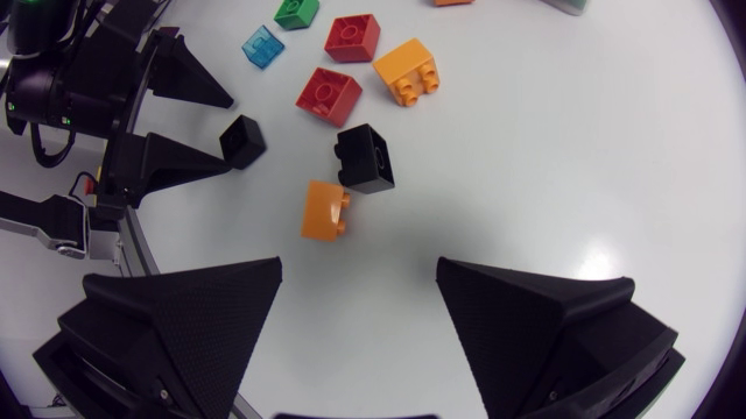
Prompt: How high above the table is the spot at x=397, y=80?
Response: ~1.2 inches

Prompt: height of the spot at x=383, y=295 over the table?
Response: ~0.0 inches

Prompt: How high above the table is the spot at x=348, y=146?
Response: ~1.2 inches

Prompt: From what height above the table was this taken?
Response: ~6.0 inches

